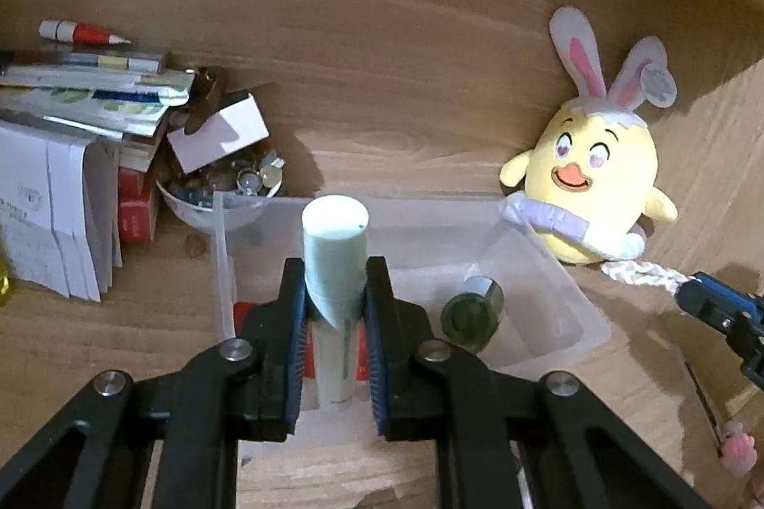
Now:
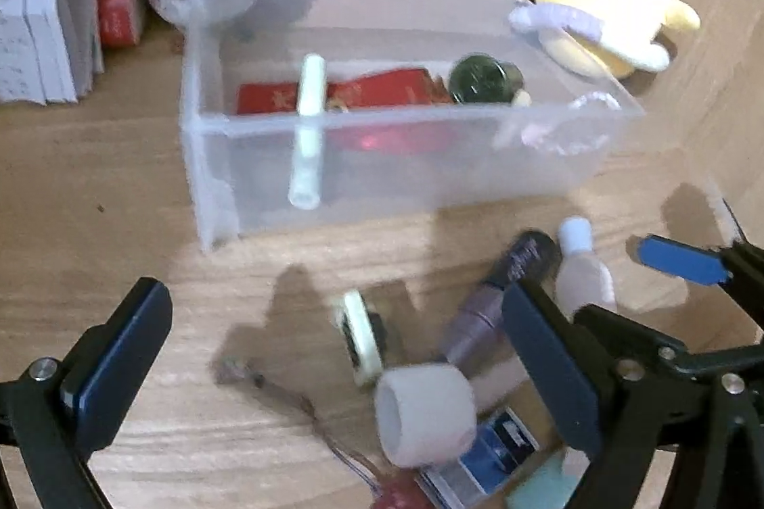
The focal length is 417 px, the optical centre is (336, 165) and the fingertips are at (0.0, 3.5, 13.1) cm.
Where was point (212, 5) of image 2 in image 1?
[230, 221]
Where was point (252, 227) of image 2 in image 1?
[273, 451]
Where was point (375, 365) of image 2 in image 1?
out of view
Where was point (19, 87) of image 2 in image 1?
[42, 277]
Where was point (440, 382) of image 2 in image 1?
out of view
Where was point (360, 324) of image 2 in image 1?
out of view
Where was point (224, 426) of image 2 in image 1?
out of view
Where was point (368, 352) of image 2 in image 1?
out of view
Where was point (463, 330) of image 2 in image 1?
out of view
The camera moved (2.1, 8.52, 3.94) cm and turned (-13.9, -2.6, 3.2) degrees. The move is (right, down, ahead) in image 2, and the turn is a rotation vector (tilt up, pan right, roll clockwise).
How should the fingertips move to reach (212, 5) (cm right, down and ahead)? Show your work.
Match in image 1: (230, 221)
Lens distortion: too large to triangulate
Depth ~ 25.9 cm
Right of the camera ~ -8.4 cm
Down from the camera ~ -10.8 cm
From the fingertips = (right, down, depth) - fingertips = (-8.4, -10.8, 25.9) - (0.0, 3.5, 13.1) = (-8.4, -14.3, 12.8) cm
Would closing now pinch that exact spot? no
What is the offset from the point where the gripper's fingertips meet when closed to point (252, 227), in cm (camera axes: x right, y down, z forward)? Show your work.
Match in image 1: (273, 451)
Lens distortion: too large to triangulate
Depth ~ 19.1 cm
Right of the camera = (x - centre x) * depth / focal length = (252 - 336) * 19.1 / 417 = -3.8 cm
Down from the camera = (y - centre y) * depth / focal length = (227 - 165) * 19.1 / 417 = 2.8 cm
From the fingertips = (right, down, depth) - fingertips = (-3.8, 2.8, 19.1) - (0.0, 3.5, 13.1) = (-3.8, -0.7, 6.0) cm
Would closing now pinch that exact spot? no
